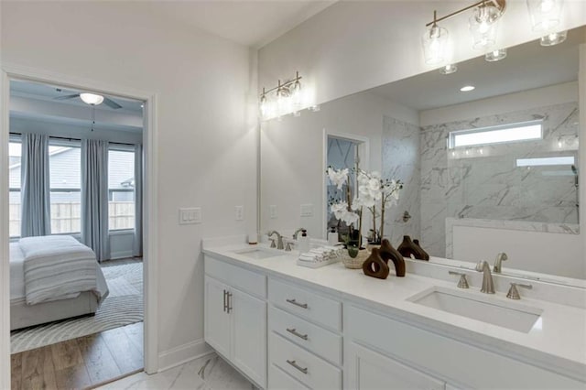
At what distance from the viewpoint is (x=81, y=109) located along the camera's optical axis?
5301 millimetres

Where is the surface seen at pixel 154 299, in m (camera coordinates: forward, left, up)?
(2.34, 1.04, -0.78)

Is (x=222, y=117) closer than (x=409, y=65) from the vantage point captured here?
No

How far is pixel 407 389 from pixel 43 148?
6.55 meters

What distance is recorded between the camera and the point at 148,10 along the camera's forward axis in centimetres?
228

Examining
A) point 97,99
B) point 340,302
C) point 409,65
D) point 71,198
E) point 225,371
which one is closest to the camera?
point 340,302

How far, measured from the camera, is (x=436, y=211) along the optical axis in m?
1.76

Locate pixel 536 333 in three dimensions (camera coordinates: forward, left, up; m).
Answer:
(1.04, -0.81, -0.46)

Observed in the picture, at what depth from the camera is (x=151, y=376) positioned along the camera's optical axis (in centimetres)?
229

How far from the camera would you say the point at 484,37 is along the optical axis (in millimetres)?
1478

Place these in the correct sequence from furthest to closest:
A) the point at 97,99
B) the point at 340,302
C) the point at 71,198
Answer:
the point at 71,198 → the point at 97,99 → the point at 340,302

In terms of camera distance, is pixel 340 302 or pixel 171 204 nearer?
pixel 340 302

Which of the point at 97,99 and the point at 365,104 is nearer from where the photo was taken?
the point at 365,104

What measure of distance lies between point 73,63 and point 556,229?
2.83 m

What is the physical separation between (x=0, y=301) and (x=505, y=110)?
2.90 m

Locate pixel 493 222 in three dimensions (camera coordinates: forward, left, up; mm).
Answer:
(1539, -988, -133)

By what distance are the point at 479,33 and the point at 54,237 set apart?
515 centimetres

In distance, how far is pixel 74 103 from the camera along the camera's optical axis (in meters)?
5.20

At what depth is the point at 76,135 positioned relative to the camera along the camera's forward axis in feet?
19.1

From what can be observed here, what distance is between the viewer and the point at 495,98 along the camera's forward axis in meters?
1.53

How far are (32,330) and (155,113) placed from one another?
2.56 m

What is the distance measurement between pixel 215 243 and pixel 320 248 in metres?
0.98

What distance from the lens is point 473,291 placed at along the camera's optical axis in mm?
1460
